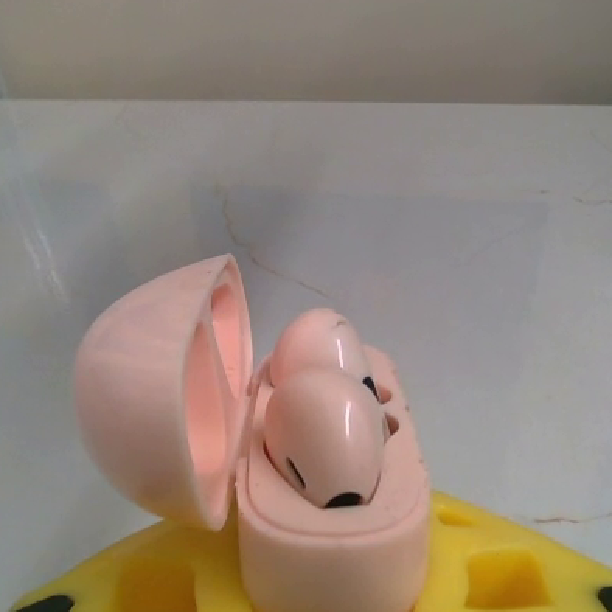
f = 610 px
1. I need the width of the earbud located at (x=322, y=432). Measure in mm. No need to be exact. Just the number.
13
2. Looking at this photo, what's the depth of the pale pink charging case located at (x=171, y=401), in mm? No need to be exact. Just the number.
56
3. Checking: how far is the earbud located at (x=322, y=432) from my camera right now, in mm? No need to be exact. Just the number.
61
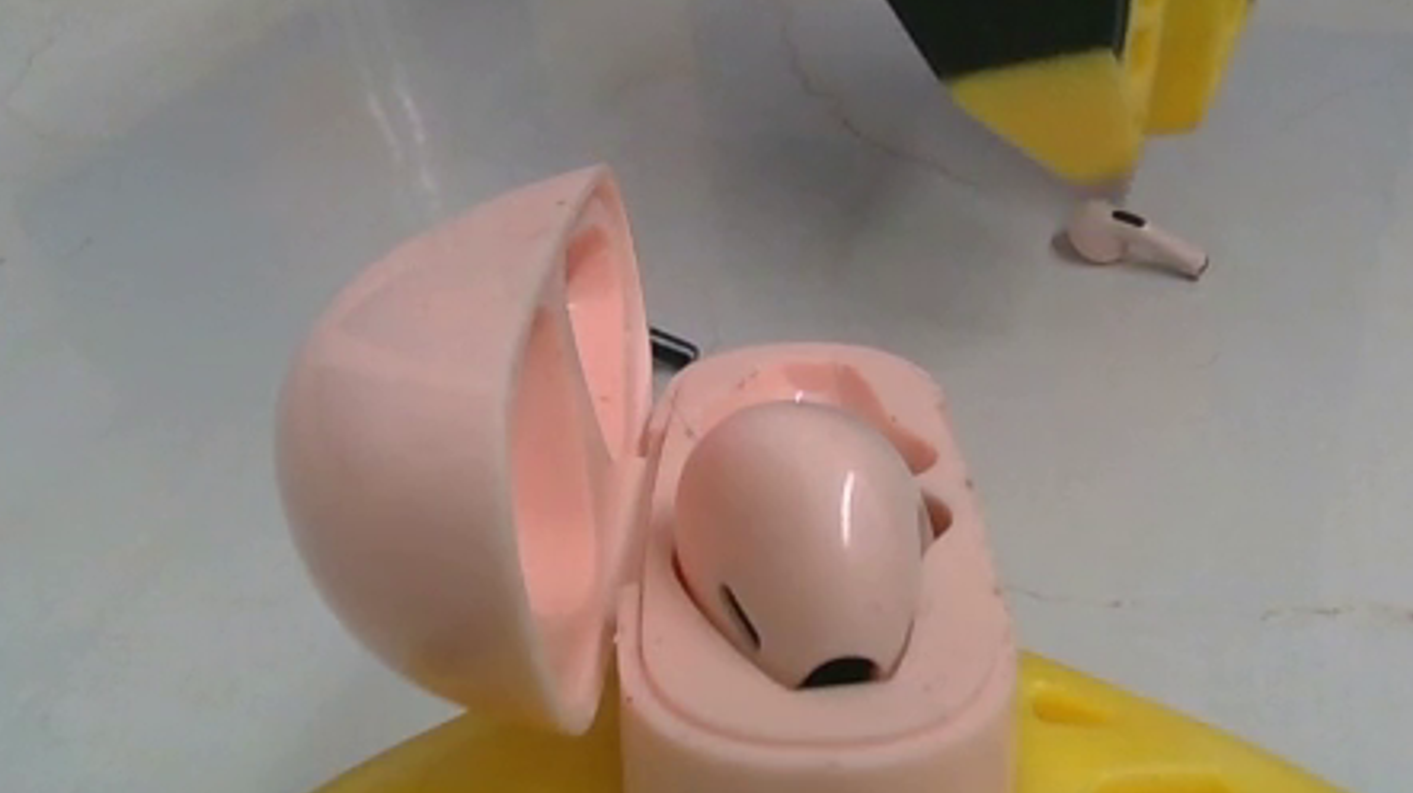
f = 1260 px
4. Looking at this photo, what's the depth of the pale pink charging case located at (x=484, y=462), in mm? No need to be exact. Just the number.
61
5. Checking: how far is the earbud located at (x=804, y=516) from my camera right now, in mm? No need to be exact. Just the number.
63
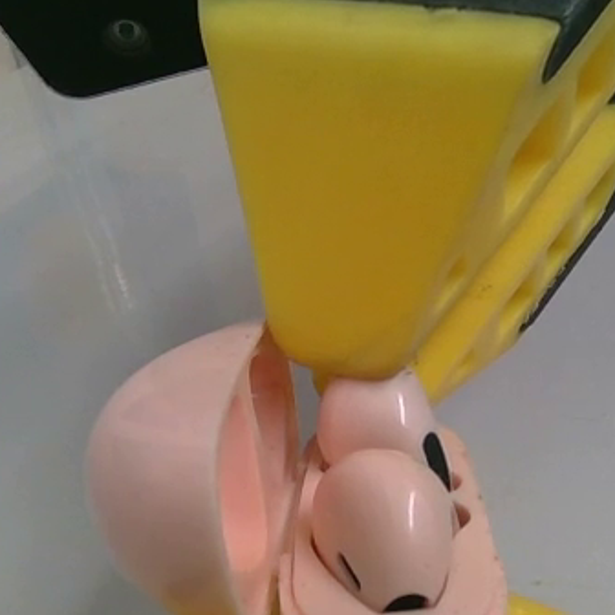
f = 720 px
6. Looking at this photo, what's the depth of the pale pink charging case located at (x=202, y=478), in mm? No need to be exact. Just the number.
61
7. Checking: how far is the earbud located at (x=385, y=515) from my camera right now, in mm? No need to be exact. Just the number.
64
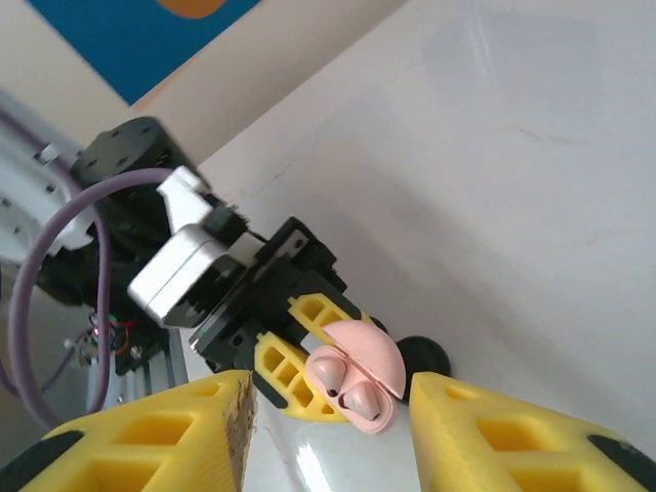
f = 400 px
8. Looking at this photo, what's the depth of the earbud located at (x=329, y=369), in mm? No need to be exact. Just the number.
187
